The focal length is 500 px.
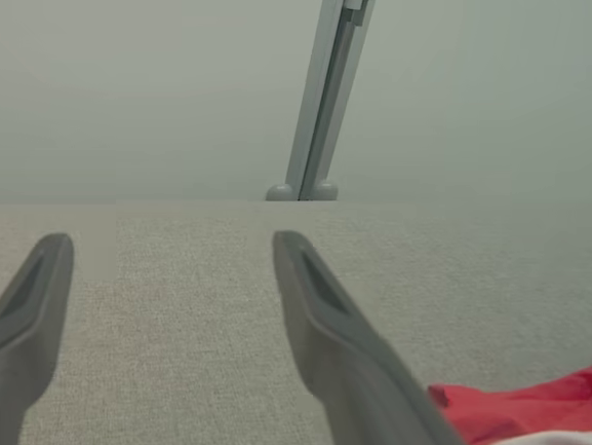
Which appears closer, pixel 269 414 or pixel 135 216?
pixel 269 414

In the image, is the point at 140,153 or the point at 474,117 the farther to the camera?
the point at 474,117

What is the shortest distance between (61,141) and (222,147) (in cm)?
21.7

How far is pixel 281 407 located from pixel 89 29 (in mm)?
495

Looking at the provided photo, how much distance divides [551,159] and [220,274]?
77.7cm

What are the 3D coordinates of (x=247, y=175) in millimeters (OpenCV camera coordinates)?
(-69, -68, 734)

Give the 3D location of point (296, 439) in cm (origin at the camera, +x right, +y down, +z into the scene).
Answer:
(0.0, 9.6, 22.9)

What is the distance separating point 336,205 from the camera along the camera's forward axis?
0.46 m

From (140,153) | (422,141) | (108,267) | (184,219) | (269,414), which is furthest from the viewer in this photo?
(422,141)

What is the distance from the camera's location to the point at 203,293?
0.985ft

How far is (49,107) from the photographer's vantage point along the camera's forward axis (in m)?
0.57

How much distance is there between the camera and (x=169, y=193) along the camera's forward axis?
0.70 metres

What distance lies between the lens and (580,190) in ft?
3.27

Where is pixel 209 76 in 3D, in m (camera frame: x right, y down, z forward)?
(-0.108, -0.187, 0.637)

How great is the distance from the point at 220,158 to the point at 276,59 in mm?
152

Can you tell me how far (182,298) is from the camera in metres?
0.29

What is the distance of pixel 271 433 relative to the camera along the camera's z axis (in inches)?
8.99

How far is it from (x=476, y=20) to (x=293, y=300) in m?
0.75

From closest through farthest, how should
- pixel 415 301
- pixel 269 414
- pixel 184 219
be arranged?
pixel 269 414 < pixel 415 301 < pixel 184 219

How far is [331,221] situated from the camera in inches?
16.86

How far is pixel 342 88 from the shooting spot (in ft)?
2.39

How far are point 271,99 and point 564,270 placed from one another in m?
0.40

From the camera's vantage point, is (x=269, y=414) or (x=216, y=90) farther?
(x=216, y=90)
